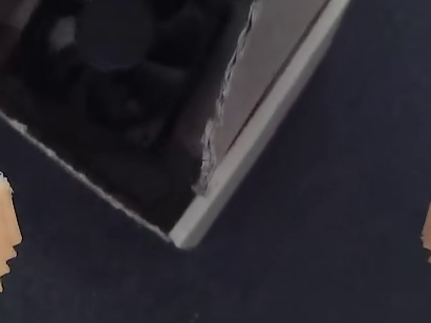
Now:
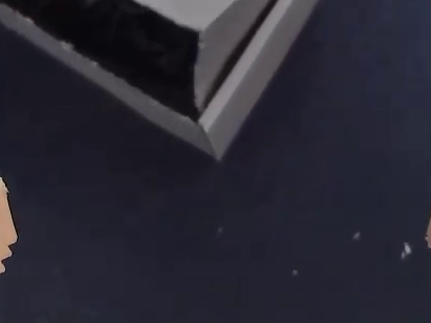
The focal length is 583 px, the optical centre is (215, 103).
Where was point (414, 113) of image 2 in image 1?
[424, 191]
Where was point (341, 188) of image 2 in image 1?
[336, 274]
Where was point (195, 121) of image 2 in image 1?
[166, 233]
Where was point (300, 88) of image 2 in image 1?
[296, 159]
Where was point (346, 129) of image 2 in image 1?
[346, 208]
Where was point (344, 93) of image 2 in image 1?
[346, 167]
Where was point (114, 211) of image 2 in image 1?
[84, 287]
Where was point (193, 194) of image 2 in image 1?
[171, 275]
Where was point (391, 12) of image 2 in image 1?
[406, 70]
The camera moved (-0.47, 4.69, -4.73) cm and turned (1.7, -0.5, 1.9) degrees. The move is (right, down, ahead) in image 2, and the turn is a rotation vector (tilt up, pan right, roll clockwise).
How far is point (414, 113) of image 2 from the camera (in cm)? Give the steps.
In image 1: (424, 191)
Lens distortion: too large to triangulate
Depth by eye ≈ 34.2 cm
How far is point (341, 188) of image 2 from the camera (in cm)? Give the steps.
In image 1: (336, 274)
Lens distortion: too large to triangulate
Depth by eye ≈ 33.4 cm
